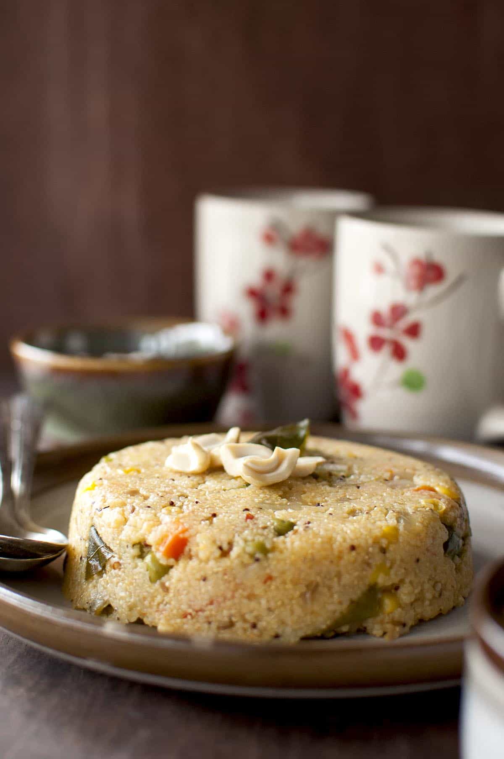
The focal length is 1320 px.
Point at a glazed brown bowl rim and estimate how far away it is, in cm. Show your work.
Pixel: (109, 363)
Edge pixels: (9, 347), (235, 347)
Size in pixels = 235 − 9 = 226 px
True size ≈ 9.4 cm
Depth = focal length × true size / size in pixels = 1320 × 9.4 / 226 = 54.9 cm
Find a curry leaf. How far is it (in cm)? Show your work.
Pixel: (284, 436)
Edge pixels: (250, 442), (309, 431)
Size in pixels = √((309 − 250)² + (442 − 431)²) = 60 px
True size ≈ 2.0 cm
Depth = focal length × true size / size in pixels = 1320 × 2.0 / 60 = 44.0 cm
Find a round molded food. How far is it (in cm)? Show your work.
Pixel: (270, 545)
Edge pixels: (70, 545), (468, 545)
Size in pixels = 468 − 70 = 398 px
True size ≈ 11.8 cm
Depth = focal length × true size / size in pixels = 1320 × 11.8 / 398 = 39.1 cm
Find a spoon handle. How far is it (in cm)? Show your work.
Pixel: (23, 454)
Edge pixels: (23, 393), (23, 526)
Size in pixels = 526 − 393 = 133 px
True size ≈ 4.9 cm
Depth = focal length × true size / size in pixels = 1320 × 4.9 / 133 = 48.6 cm
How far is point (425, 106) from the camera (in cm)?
65.0
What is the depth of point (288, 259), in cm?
58.0
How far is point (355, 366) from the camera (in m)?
0.546
